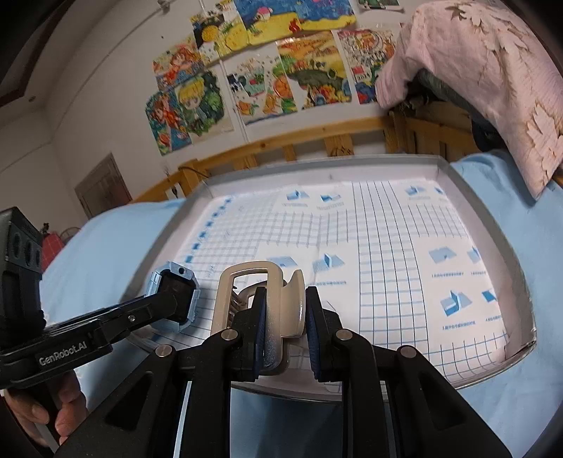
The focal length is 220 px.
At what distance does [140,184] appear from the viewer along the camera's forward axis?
1.20 meters

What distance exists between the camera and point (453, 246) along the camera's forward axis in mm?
150

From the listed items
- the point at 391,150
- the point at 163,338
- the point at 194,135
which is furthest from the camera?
the point at 194,135

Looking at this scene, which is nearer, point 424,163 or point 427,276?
point 427,276

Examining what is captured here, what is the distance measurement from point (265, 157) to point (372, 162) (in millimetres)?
797

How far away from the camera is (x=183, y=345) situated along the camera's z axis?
0.15 m

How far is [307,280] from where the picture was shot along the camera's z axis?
17.4 cm

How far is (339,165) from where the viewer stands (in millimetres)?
262

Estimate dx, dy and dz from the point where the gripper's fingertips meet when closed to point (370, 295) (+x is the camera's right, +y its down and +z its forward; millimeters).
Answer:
(63, 6, 18)

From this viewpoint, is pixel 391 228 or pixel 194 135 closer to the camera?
pixel 391 228

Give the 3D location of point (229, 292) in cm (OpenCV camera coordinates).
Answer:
(-3.0, 3.1, 11.7)

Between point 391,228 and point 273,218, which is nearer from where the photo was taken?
point 391,228

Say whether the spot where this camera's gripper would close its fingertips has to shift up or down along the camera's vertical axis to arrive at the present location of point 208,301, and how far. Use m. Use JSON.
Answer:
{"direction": "down", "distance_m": 0.020}

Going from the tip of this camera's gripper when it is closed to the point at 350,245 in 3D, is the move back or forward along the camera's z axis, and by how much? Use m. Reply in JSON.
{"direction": "forward", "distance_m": 0.058}

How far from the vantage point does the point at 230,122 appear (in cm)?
91.6

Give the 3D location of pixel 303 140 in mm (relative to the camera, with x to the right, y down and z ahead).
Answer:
(90, -426, 877)

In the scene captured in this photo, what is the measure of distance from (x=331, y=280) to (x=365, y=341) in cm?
9.4

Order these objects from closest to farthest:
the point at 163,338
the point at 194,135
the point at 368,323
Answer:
the point at 368,323
the point at 163,338
the point at 194,135

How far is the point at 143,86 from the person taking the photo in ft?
2.67

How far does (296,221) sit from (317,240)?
0.123ft

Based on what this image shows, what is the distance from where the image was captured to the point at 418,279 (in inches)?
5.59

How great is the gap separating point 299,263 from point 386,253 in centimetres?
7.6

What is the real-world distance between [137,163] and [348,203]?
1.42 meters

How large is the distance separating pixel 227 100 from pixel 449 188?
99.6 centimetres

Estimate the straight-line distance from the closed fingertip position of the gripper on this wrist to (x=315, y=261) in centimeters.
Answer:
6.4

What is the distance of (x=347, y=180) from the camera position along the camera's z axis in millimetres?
264

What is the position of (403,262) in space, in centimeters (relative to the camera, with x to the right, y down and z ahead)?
(9.8, 2.1, 15.7)
